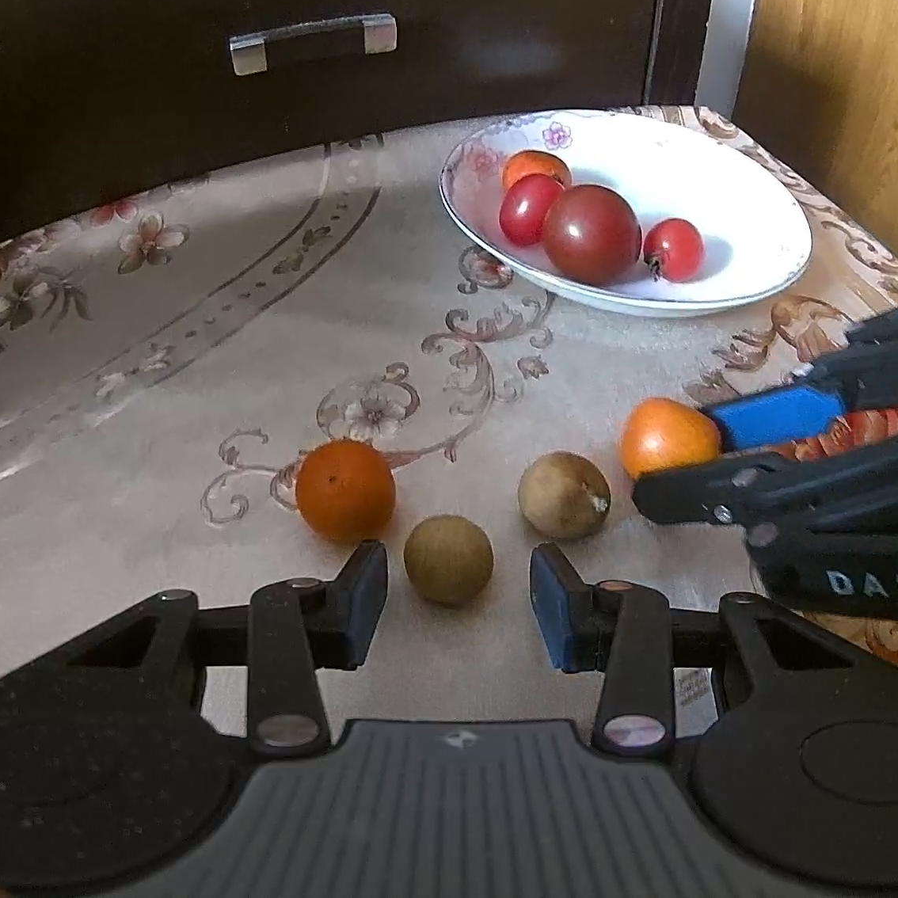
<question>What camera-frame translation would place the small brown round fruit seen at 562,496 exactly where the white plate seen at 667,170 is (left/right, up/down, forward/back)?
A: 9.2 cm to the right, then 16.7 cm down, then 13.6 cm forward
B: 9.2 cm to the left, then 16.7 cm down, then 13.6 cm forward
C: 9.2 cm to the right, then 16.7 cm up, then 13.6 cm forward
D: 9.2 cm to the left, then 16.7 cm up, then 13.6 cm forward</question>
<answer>C: 9.2 cm to the right, then 16.7 cm up, then 13.6 cm forward</answer>
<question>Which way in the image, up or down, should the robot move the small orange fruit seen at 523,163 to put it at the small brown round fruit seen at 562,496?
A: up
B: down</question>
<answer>B: down</answer>
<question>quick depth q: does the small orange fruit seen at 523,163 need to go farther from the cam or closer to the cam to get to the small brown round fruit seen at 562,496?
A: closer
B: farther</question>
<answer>A: closer</answer>
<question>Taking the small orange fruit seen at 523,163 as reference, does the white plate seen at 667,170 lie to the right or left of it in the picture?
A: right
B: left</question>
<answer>A: right</answer>
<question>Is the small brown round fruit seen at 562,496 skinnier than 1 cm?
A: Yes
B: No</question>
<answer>B: No</answer>
